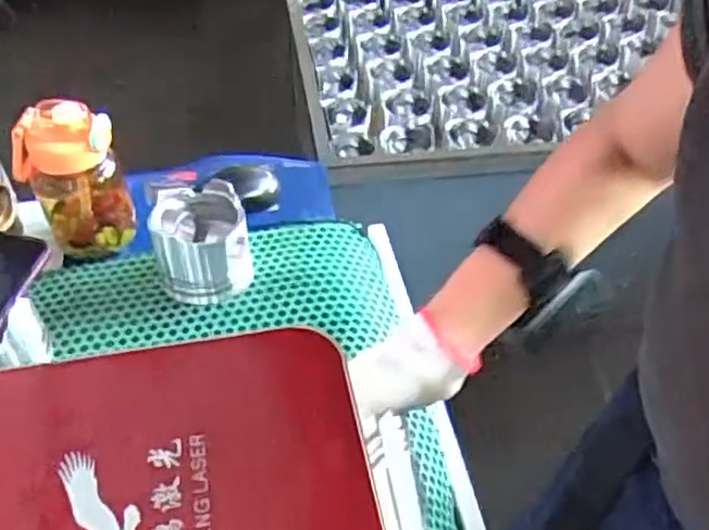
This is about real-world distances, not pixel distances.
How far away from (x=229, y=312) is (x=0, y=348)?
0.680 feet

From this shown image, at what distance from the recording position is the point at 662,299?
0.33m

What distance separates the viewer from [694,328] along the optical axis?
309 millimetres

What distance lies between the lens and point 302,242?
31.58 inches

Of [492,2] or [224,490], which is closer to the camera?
[224,490]

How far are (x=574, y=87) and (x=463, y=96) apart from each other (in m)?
0.22

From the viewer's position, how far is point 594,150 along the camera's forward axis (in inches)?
18.36

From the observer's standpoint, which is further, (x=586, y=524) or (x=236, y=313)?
(x=236, y=313)

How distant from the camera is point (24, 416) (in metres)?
0.19

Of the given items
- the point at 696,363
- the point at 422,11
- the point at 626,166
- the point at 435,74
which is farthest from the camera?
the point at 422,11

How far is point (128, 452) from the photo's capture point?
0.19 metres

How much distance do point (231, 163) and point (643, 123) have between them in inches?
21.92

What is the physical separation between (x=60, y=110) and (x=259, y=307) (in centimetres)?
26.7

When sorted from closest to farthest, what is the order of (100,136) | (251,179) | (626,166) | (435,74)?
1. (626,166)
2. (100,136)
3. (251,179)
4. (435,74)

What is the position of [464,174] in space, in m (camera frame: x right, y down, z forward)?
(0.164, -0.135, 1.089)

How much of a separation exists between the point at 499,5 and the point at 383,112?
1.698ft

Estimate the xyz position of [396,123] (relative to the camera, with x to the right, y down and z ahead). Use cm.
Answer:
(7.4, -25.2, 130.0)

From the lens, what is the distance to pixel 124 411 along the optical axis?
0.631 ft

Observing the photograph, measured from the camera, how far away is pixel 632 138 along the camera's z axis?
45.8cm

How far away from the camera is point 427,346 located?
19.05 inches

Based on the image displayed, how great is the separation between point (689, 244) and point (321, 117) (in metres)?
0.97

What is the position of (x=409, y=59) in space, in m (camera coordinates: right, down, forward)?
(0.109, -0.409, 1.451)

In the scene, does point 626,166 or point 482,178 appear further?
point 482,178
